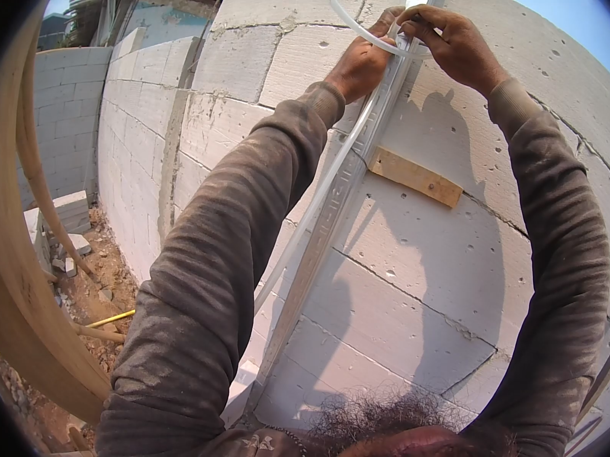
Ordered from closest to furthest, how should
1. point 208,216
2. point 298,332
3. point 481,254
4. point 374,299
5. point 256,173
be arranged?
point 208,216 → point 256,173 → point 481,254 → point 374,299 → point 298,332

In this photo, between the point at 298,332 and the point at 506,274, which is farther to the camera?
the point at 298,332

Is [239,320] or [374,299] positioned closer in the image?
[239,320]

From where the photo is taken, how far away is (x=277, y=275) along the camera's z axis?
23.6cm

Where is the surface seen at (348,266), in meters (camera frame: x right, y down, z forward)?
(0.083, 0.073, 0.439)

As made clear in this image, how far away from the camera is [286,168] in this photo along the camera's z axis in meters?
0.240

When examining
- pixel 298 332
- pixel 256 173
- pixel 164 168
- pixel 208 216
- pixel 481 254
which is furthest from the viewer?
pixel 164 168

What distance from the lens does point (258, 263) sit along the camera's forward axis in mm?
250

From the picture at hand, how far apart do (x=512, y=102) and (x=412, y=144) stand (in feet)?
0.602

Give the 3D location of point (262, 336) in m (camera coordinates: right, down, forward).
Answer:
(-0.133, 0.330, 0.662)

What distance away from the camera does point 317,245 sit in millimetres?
395

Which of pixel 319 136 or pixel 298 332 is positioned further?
pixel 298 332

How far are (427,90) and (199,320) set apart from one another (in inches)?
16.27

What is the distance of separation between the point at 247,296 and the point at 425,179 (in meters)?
0.285

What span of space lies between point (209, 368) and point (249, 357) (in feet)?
2.329

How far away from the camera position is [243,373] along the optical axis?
0.711 meters

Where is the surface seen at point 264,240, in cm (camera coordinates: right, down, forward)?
(-4.3, 1.2, 24.6)

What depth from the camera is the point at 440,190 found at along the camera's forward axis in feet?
0.983

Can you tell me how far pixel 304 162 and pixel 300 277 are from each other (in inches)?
9.56

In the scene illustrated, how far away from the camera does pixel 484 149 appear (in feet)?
0.841

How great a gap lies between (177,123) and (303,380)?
3.074ft

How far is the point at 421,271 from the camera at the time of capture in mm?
360

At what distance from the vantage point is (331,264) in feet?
1.496
